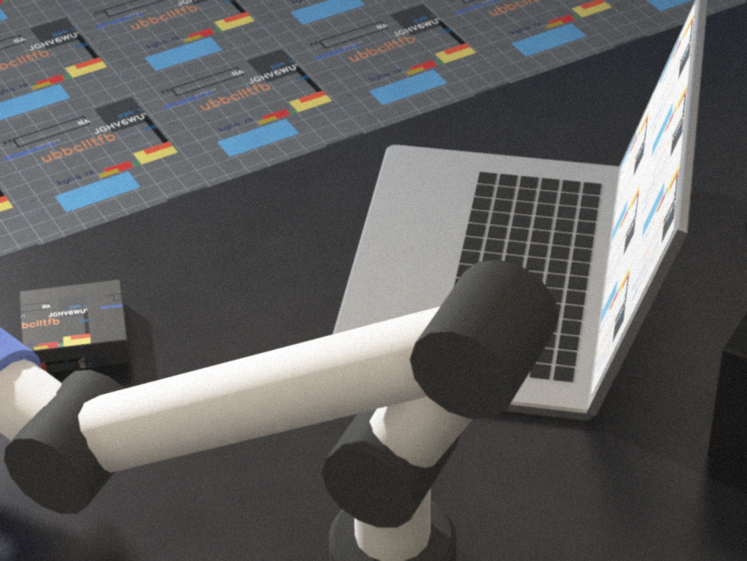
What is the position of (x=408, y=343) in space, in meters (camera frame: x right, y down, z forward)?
(0.023, 0.040, 1.233)

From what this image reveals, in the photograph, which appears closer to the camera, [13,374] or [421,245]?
[13,374]

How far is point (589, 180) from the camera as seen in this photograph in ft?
5.752

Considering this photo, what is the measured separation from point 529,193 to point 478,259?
0.104 m

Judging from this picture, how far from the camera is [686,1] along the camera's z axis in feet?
10.775

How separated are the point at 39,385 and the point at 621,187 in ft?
1.932

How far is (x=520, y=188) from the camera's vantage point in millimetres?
1745

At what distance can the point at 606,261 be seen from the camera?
5.465 feet

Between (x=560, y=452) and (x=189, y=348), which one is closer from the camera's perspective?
(x=560, y=452)

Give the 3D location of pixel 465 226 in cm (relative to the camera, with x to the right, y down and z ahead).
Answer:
(8.1, -4.7, 170.4)

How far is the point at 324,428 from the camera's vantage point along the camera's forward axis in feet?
5.022

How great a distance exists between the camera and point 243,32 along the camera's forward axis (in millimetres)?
3225

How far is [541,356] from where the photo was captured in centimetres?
157.3

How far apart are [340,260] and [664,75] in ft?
1.061

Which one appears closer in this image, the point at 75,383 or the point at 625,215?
the point at 75,383

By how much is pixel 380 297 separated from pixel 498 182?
0.190 m

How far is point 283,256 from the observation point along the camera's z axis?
1694 millimetres
